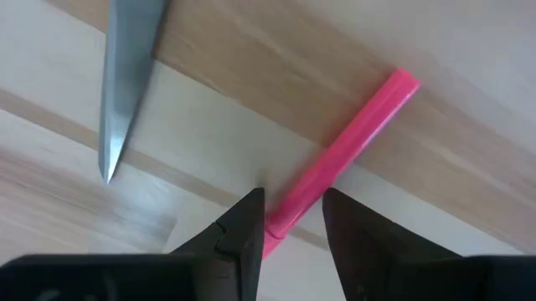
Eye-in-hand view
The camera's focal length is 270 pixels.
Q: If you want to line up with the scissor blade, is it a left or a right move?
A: Left
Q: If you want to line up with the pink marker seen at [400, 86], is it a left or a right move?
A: Right
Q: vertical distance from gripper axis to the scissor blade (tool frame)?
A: Up 2.6 in
